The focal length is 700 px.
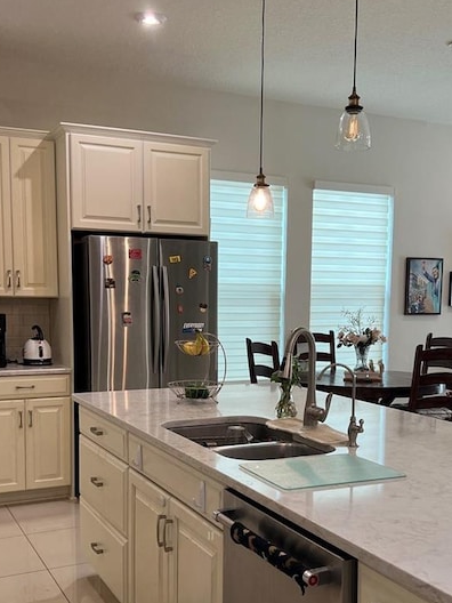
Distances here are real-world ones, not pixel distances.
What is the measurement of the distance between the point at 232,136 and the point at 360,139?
10.2 ft

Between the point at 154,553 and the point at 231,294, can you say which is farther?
the point at 231,294

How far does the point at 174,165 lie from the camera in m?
4.98

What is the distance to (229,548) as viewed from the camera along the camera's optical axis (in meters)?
1.88

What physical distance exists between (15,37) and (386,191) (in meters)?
3.48

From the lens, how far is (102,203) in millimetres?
4731

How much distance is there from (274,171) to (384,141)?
1.23 m

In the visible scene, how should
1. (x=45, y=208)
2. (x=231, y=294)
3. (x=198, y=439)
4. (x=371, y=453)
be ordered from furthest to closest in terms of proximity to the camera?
(x=231, y=294) → (x=45, y=208) → (x=198, y=439) → (x=371, y=453)

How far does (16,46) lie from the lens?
475 cm

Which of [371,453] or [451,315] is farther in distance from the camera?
[451,315]

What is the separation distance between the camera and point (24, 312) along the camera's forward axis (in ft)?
16.6

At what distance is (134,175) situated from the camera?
4825mm

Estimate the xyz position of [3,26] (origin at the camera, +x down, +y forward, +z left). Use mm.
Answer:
(-1640, 4392, 1335)

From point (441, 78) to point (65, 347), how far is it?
11.1 ft

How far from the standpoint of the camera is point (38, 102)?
508cm

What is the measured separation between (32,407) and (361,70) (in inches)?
131

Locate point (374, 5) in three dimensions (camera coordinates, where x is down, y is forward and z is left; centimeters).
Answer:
(-163, 402, -83)

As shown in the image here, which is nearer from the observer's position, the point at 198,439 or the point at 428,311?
the point at 198,439

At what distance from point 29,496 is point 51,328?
1.21 metres

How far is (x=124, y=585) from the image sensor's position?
2.73 m

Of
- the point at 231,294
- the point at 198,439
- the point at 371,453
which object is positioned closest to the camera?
the point at 371,453

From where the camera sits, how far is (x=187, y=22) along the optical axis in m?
4.28

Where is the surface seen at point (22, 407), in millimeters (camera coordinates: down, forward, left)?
(689, 4503, 1324)
